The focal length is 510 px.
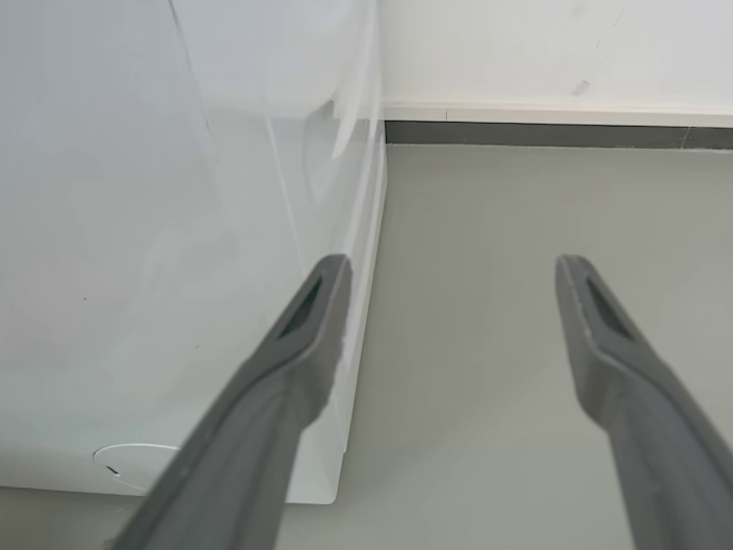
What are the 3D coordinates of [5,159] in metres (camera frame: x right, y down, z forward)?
(-0.131, -0.042, 0.202)

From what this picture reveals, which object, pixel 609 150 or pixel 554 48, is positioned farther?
pixel 609 150

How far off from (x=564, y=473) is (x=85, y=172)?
44.7cm

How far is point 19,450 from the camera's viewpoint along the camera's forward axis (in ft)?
1.351

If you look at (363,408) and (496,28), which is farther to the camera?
(496,28)

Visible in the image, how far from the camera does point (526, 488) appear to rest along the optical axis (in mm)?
461

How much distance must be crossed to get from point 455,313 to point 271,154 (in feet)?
1.314

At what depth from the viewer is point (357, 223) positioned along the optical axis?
0.515 meters

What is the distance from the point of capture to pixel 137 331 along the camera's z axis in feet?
0.909

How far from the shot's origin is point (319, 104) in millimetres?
350

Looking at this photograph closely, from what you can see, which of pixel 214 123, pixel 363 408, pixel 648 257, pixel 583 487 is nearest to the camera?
pixel 214 123

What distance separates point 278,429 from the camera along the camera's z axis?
7.8cm

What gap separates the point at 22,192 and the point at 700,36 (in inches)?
32.08

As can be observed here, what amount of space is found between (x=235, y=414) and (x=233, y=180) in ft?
0.477

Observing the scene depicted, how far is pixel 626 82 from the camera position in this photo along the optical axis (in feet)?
2.359

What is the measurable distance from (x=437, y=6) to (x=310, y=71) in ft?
1.540

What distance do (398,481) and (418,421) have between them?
0.062 m

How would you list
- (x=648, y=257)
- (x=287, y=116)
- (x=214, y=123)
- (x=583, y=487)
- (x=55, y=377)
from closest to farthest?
1. (x=214, y=123)
2. (x=287, y=116)
3. (x=55, y=377)
4. (x=583, y=487)
5. (x=648, y=257)

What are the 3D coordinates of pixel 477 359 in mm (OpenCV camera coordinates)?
(122, 92, 561)

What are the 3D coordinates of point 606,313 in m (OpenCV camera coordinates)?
(0.043, 0.007, 0.088)

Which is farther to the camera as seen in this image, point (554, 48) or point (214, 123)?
point (554, 48)

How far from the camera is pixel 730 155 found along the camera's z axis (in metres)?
0.768

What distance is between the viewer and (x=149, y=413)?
345mm
